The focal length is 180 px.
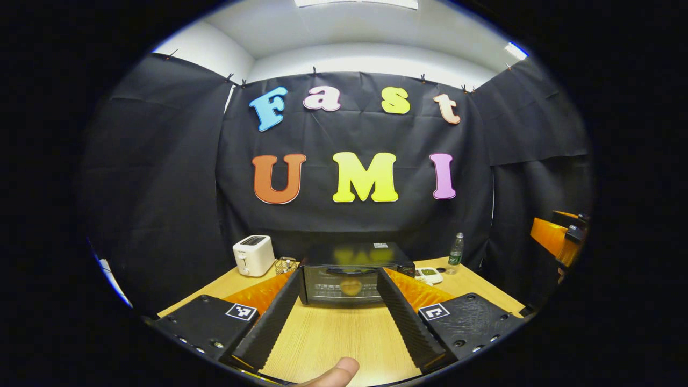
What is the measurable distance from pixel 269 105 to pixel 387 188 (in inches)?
35.95

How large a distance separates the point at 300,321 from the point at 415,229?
728 millimetres

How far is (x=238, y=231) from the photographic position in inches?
33.98

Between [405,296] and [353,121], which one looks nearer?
[405,296]

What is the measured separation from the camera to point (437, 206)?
0.84 meters

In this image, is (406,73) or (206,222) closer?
(206,222)

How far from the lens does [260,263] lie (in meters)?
0.59

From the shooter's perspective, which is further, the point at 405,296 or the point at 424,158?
the point at 424,158

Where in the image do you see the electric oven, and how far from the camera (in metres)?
(349,271), 0.410 metres

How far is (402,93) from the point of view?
33.98 inches

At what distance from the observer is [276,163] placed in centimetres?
85.8

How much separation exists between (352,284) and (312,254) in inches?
6.34

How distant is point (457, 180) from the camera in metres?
0.82

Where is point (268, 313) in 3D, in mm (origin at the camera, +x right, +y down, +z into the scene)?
(-41, 73, 67)

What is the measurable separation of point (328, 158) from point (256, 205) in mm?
482

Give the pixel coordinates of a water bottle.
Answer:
(456, 249)

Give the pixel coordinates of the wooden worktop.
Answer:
[332,332]

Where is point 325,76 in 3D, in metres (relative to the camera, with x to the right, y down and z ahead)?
(-0.108, -0.917, 0.873)

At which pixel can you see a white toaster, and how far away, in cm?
(253,255), 56.2 cm

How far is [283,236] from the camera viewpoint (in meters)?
0.83

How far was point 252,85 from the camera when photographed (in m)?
0.84
